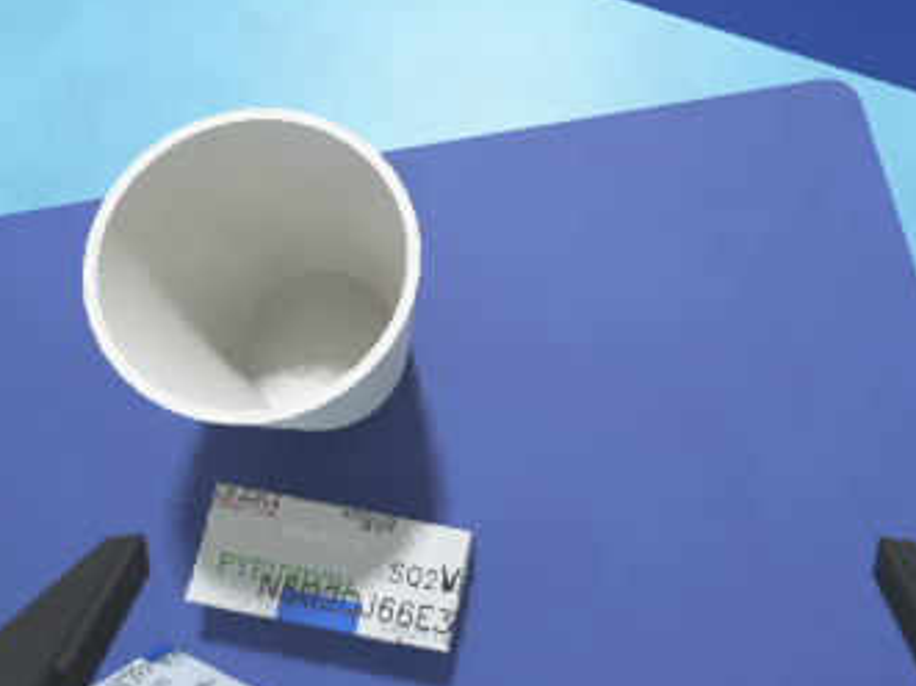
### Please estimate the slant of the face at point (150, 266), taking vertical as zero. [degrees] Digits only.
8

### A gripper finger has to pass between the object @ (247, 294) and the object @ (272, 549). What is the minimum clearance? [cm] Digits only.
2.0

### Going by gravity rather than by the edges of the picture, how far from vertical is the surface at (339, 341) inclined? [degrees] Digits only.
90

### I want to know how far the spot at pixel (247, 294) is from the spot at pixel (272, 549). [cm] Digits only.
8.6

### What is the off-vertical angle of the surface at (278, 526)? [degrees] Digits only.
90

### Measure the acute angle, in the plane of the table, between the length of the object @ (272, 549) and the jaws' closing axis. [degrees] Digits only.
11

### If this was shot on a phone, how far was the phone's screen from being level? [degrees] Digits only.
14

